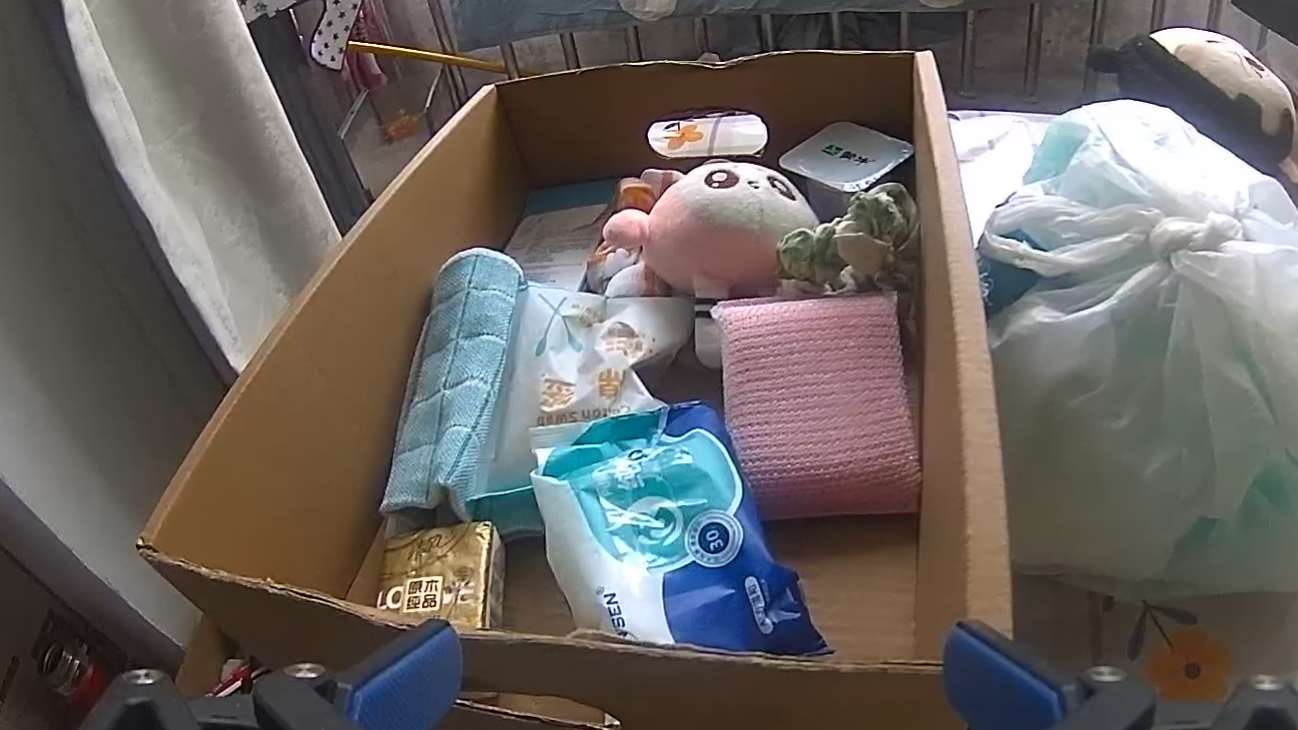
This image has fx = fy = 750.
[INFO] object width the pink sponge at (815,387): 7.9 centimeters
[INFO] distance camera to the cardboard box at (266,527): 27.4 centimeters
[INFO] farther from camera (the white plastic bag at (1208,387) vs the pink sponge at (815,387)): The pink sponge
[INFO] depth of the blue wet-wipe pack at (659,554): 26.2 centimeters
